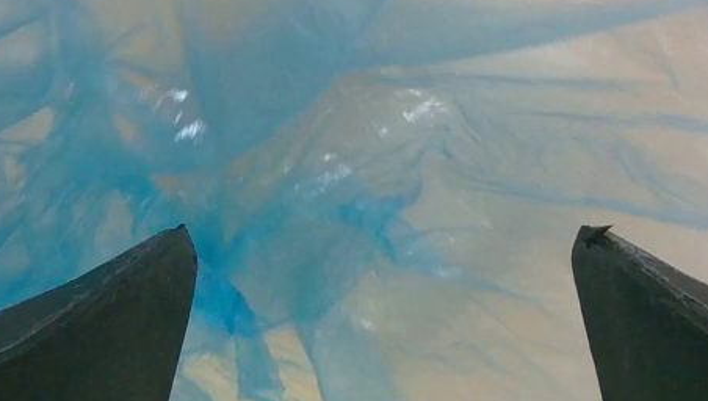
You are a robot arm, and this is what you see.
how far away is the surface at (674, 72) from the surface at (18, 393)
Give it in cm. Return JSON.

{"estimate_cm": 26.5}

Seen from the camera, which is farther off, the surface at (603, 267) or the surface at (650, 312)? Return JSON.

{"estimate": "surface at (603, 267)"}

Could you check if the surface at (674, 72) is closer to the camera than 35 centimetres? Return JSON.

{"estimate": true}

